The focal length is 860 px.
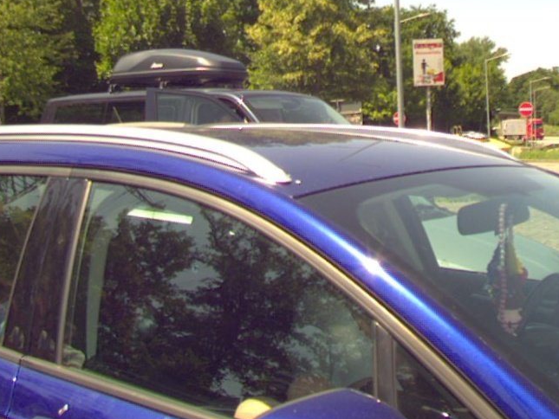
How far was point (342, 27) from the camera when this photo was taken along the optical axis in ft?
74.3

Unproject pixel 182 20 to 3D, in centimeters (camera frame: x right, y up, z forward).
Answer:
(-392, 745, 3438)

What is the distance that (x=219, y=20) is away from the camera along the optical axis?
35.3 m

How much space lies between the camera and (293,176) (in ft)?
8.43

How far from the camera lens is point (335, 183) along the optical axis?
253cm

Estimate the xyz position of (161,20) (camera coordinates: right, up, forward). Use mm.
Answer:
(-4752, 7402, 34128)

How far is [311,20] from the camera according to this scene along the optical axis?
24.5 meters

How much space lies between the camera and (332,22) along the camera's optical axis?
24048mm

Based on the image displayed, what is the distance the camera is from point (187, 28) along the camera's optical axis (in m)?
33.9

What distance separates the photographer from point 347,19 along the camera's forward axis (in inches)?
941

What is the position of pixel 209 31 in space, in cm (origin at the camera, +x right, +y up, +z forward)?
(-287, 710, 3483)

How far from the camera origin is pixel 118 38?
34.0m
